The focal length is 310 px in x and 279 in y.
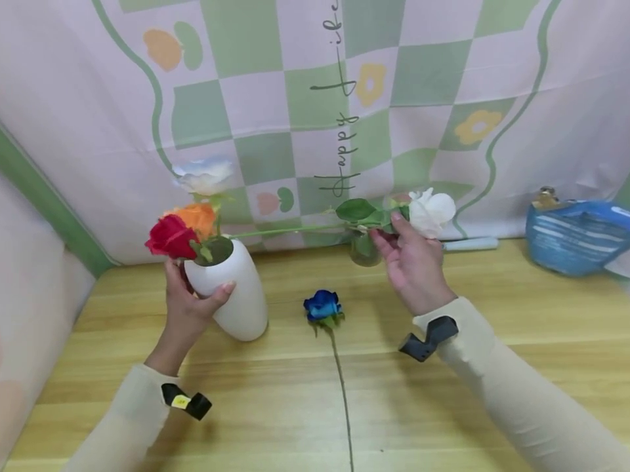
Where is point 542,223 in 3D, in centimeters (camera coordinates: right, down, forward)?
(39.4, -2.5, 61.8)

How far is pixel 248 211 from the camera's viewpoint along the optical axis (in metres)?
0.54

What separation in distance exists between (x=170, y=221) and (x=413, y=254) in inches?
11.77

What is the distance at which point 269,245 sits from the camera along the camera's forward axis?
2.152 feet

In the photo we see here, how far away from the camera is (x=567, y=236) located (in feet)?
1.97

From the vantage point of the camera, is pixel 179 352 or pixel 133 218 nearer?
pixel 179 352

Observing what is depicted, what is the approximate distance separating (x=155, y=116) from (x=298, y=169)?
0.22 m

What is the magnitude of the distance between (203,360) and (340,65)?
536mm

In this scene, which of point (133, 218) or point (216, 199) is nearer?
point (216, 199)

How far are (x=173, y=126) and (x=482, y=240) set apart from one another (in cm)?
61.8

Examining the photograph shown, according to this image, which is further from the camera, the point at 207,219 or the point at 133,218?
the point at 133,218

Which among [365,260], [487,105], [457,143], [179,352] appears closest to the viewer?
[179,352]

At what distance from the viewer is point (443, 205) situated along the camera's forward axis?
44.0 cm

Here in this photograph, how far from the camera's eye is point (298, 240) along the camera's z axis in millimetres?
688

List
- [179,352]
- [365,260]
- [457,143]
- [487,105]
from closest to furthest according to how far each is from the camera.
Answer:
[179,352] → [487,105] → [457,143] → [365,260]

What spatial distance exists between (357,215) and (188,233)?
0.23 m

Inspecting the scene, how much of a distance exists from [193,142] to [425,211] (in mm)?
338

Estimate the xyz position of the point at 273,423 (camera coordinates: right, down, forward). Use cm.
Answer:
(-6.0, 30.1, 45.0)

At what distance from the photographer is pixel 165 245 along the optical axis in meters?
0.30

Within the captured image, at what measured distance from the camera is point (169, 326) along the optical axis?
15.15 inches

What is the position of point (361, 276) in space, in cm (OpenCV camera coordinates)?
(9.0, 9.0, 65.4)

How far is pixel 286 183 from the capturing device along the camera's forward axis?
518mm

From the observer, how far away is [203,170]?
346 mm
